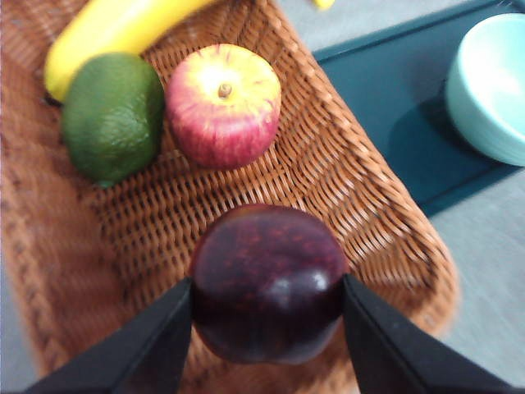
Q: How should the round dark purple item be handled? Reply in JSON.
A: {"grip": "gentle", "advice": "hold it by both sides and avoid squeezing hard"}
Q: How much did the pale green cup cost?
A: Can't tell from the photo.
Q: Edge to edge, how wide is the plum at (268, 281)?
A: 4.6cm
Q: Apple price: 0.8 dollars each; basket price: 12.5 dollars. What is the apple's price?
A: The apple's price is 0.8 dollars.
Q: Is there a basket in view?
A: Yes, there is a woven brown basket.
